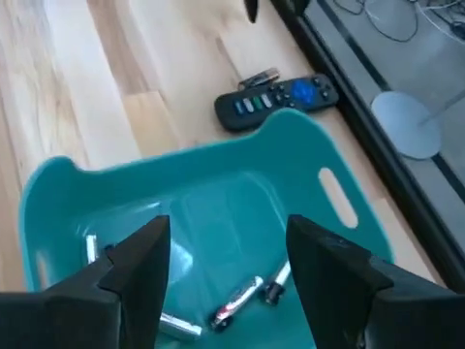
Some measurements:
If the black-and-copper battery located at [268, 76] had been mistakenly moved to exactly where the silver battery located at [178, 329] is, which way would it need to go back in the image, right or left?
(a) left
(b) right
(b)
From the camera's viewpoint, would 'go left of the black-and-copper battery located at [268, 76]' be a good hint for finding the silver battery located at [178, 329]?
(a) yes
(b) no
(a)
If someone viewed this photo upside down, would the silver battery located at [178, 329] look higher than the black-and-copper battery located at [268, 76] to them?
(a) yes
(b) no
(a)
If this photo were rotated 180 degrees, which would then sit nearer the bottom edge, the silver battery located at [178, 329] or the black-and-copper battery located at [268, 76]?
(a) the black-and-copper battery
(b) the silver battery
(a)
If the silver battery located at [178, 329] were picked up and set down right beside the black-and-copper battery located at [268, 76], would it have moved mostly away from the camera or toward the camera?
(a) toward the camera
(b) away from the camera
(b)
